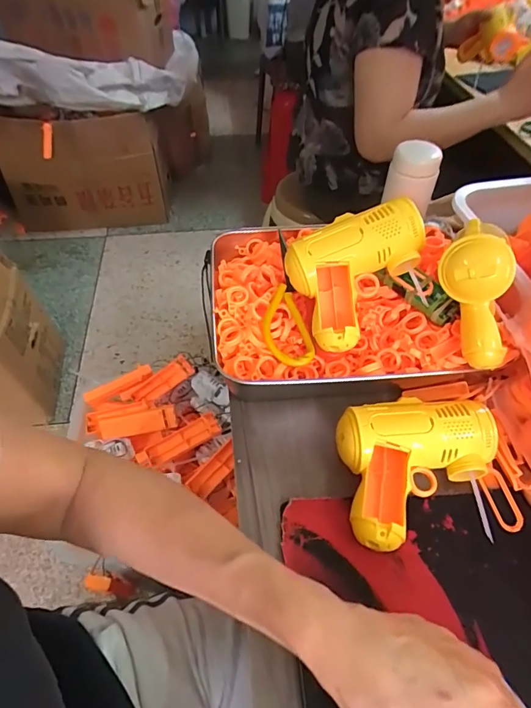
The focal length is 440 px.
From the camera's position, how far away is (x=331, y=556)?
35.6cm

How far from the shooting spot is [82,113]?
1.542 metres

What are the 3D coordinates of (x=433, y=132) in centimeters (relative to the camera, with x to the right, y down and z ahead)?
(31.9, -42.1, 83.1)

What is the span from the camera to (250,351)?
43.5 centimetres

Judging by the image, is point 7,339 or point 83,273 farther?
point 83,273

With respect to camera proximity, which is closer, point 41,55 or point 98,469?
point 98,469

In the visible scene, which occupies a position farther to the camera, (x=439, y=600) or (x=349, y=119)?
(x=349, y=119)

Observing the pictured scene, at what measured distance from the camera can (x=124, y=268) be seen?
1.589 m

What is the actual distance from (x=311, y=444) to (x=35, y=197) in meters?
1.716

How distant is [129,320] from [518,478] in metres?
1.293

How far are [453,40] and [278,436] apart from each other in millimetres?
1049

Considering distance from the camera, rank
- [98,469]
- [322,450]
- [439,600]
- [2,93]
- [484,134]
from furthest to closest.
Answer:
[2,93] > [484,134] > [322,450] > [439,600] > [98,469]

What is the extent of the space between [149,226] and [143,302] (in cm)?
45.6

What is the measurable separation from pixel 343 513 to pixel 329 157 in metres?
0.820

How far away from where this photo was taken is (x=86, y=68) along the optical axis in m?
1.472

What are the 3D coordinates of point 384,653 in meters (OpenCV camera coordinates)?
(0.061, 0.154, 0.223)

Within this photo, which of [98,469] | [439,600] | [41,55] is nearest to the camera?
[98,469]

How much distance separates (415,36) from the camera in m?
0.736

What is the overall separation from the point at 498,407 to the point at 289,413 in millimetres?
205

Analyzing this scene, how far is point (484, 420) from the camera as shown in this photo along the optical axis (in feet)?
1.259

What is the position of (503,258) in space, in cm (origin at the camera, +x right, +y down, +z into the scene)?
(20.1, -8.0, 36.8)

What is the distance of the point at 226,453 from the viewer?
2.011 ft

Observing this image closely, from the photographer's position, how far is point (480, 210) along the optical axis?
57.0cm
